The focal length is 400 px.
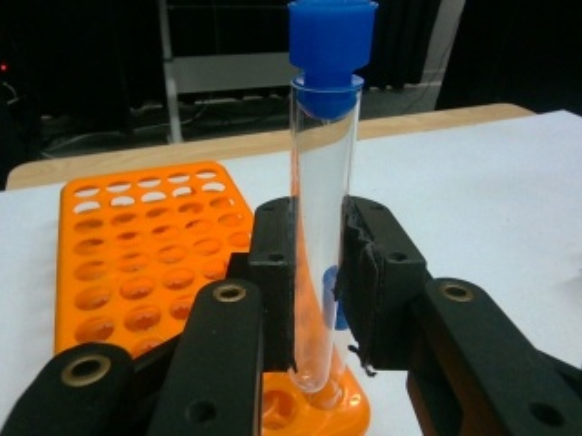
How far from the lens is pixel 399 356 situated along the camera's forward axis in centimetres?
8.1

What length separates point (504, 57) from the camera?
1.35m

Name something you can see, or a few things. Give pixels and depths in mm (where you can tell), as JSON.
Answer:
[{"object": "orange rack", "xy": [133, 246], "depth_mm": 244}, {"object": "clear test tube", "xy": [324, 182]}]

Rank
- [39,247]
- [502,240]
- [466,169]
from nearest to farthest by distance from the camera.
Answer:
[39,247], [502,240], [466,169]

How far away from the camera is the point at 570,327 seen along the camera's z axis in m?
0.28

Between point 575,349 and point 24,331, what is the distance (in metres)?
0.36

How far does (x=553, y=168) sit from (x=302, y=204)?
51.6 cm

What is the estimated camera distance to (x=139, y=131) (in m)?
1.93

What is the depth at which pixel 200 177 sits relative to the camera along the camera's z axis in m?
0.32

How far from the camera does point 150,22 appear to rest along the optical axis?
181.2cm

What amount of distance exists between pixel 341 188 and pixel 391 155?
425 mm

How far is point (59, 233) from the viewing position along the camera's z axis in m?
0.25

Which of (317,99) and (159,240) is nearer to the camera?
(317,99)

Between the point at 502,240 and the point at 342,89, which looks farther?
the point at 502,240

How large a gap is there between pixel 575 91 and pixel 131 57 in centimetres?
178.3

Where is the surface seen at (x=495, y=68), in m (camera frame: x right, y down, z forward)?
(0.713, -0.524, 1.388)

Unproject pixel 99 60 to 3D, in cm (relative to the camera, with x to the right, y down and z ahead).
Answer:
(-73.6, -60.2, 148.9)

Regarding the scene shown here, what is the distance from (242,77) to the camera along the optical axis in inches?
71.71
